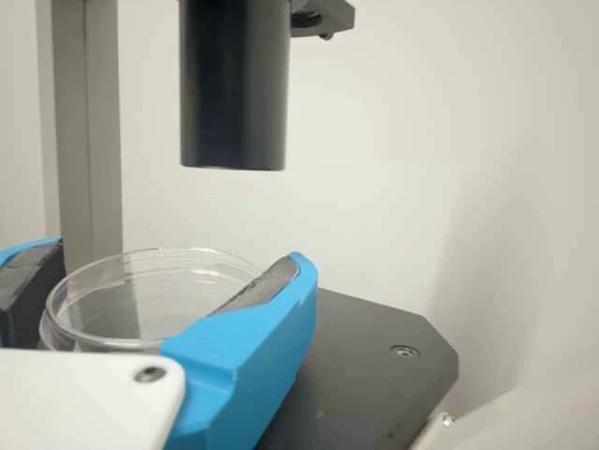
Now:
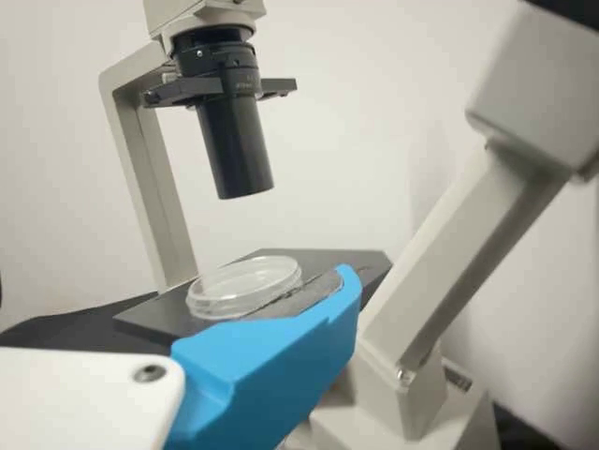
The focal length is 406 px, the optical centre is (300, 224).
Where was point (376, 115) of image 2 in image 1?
[446, 59]
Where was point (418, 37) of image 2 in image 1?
out of view
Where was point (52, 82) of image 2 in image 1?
out of view
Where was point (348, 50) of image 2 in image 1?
out of view
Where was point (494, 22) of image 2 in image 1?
out of view
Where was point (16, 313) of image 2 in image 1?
out of view
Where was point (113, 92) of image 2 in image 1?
out of view
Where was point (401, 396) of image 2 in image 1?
out of view
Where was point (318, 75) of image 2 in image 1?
out of view
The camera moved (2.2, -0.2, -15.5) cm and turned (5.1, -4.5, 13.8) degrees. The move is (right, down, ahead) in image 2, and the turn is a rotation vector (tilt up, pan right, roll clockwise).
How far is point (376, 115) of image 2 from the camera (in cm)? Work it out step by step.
Match in image 1: (446, 59)
Lens distortion: small
Corrected for the turn = (446, 59) rotated by (-5.1, 4.5, -13.8) degrees = (437, 62)
Parallax in x = 437 - 376 = 61 px
Pixels from centre = 437 - 300 = 137 px
Depth = (focal length * move right - pixels from centre * move ahead) / parallax = (406 * 2.2 - 137 * (-15.5)) / 61 = (893.2 - (-2123.5)) / 61 = 3016.7 / 61 = 49.5 cm
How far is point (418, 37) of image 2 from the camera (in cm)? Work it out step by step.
Match in image 1: out of view, so can't triangulate
Depth by eye ≈ 44.7 cm
